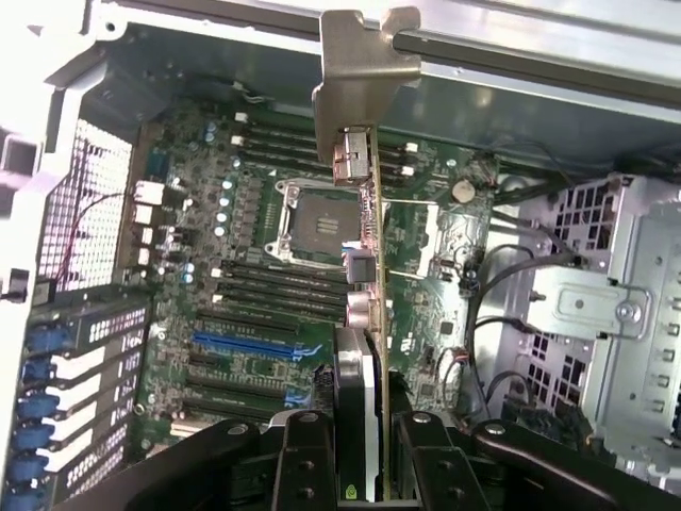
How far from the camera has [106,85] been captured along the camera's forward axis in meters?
0.24

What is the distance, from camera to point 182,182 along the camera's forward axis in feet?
1.20

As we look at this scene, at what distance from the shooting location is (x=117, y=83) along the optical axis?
253 mm

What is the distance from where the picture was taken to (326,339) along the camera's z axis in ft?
1.23

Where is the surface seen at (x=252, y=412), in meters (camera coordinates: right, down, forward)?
(-0.078, 0.136, 0.372)

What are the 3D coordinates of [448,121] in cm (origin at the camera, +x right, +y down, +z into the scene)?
(8.2, -10.4, 31.5)

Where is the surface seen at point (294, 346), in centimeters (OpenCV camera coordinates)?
(-4.0, 7.6, 37.2)

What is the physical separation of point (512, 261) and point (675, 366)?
14.1 cm

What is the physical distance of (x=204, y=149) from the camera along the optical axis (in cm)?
36.8

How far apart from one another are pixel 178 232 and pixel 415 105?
0.22 metres

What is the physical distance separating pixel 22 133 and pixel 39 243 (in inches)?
9.04

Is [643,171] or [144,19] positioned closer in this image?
[144,19]

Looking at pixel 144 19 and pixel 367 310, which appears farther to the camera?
pixel 144 19

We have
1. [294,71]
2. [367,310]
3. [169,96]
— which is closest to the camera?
[367,310]

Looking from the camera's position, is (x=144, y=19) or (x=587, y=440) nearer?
(x=144, y=19)

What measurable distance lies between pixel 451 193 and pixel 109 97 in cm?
27.1

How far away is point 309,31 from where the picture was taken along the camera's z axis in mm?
220

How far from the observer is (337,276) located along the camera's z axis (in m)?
0.37

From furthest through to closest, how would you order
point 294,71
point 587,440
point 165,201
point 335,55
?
point 165,201 > point 587,440 > point 294,71 > point 335,55

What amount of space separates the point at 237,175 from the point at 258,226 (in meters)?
0.05

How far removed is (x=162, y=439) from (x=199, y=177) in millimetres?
238

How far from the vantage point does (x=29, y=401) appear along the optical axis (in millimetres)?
251

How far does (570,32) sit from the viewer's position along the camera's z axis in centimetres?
38.9
